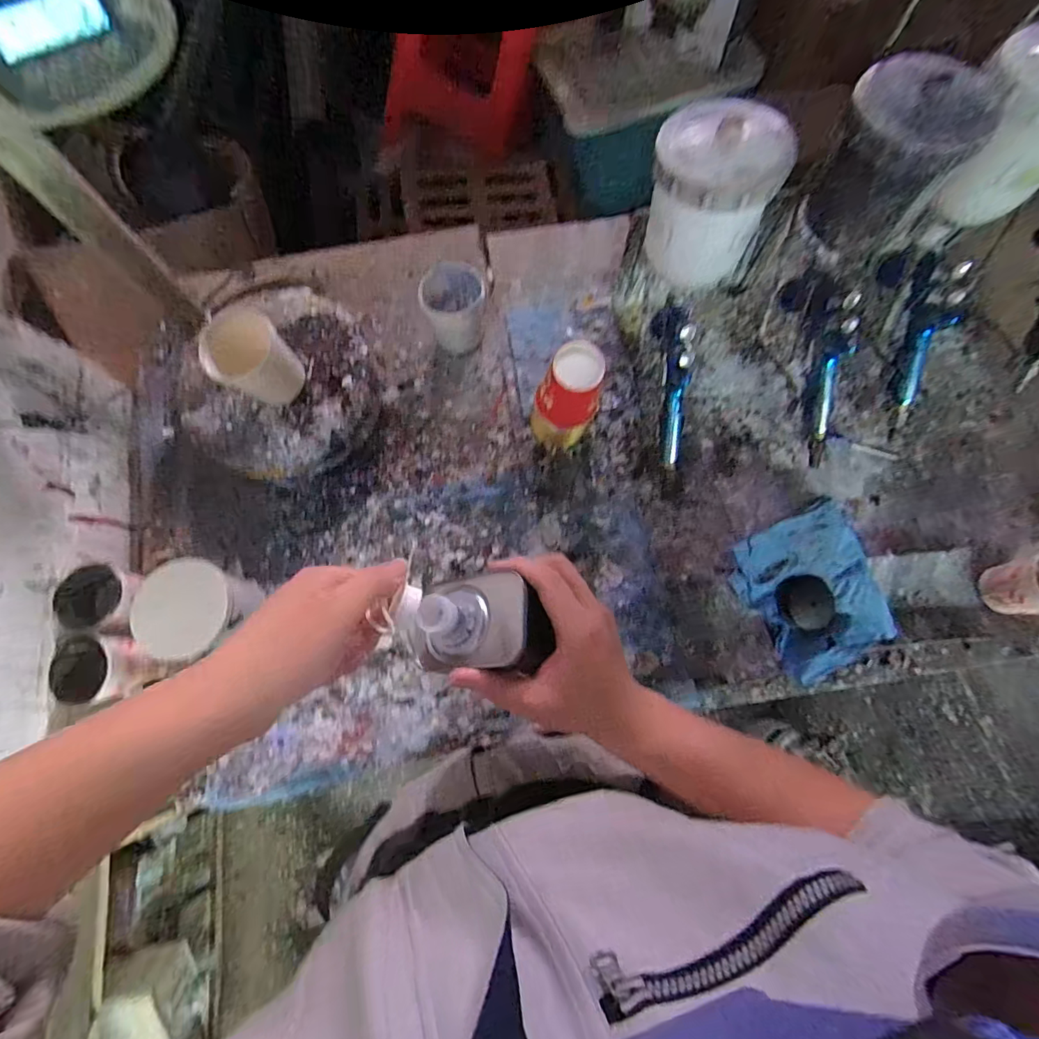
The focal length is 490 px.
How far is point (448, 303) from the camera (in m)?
0.586
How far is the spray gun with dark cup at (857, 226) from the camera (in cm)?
48.0
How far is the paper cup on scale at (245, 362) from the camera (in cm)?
54.9
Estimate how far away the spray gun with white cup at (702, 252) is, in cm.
49.3
